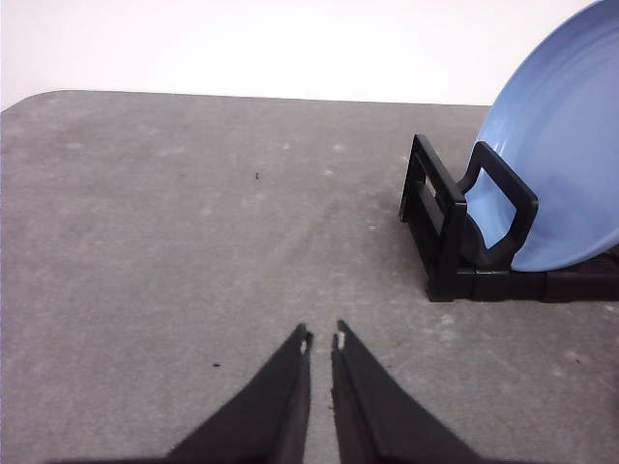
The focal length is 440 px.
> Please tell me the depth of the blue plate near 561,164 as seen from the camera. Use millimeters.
333 millimeters.
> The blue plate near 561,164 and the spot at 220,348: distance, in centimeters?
27.9 centimeters.
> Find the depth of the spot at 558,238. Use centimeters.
31.0 centimeters.
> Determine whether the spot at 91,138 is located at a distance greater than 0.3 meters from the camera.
Yes.
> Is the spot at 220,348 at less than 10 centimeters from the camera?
No.
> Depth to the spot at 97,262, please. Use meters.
0.329 meters.
